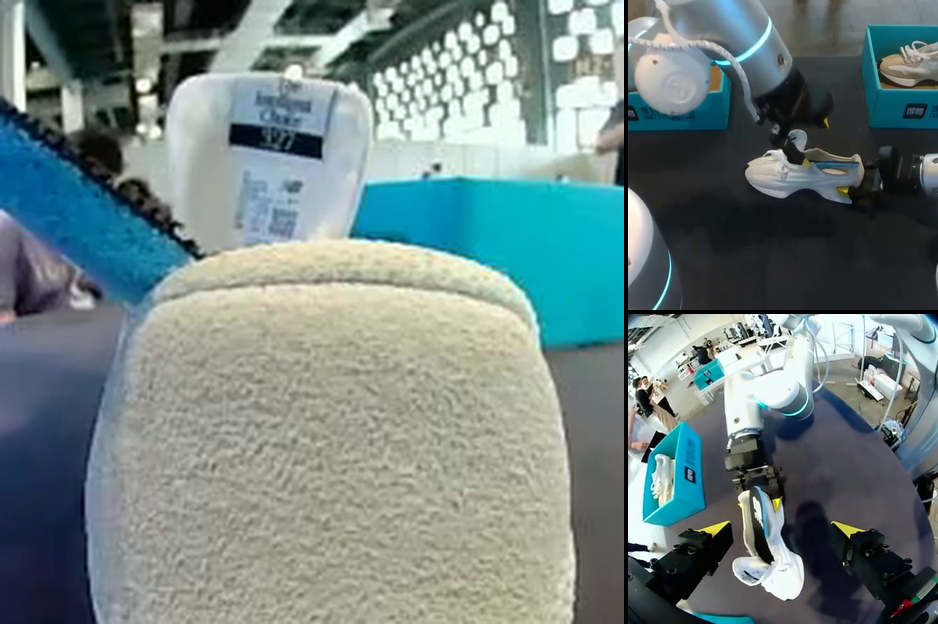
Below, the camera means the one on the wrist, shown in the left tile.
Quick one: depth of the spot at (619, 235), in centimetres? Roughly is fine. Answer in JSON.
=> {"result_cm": 47}
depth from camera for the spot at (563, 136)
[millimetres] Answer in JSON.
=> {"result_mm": 5354}
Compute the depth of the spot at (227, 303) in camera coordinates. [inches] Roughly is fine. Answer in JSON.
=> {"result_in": 3}
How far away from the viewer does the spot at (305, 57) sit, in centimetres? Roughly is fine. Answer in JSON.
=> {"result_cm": 721}
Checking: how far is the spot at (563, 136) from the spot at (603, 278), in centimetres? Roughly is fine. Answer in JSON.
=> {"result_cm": 563}
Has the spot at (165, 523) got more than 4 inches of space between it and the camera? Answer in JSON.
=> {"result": false}
